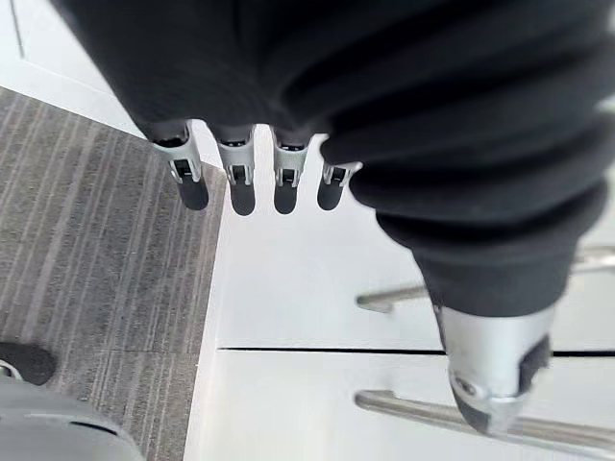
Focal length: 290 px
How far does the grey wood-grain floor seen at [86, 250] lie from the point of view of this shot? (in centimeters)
53.5 cm.

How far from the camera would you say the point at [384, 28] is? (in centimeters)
4.4 cm.

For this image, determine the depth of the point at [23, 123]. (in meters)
0.527 m.

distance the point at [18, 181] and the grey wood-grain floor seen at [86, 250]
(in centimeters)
15.7 cm.

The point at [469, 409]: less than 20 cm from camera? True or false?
True.

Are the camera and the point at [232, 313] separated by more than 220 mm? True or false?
True.

